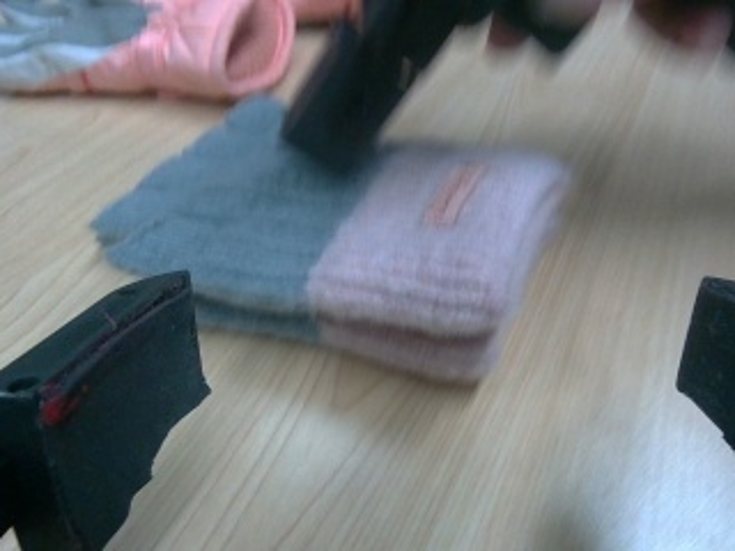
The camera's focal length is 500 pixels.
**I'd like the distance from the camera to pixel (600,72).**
It's 0.271 metres away.

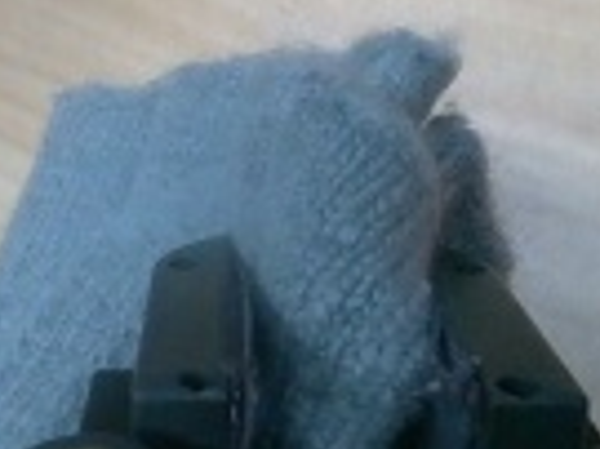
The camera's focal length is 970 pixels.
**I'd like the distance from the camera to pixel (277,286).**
It's 0.095 metres away.

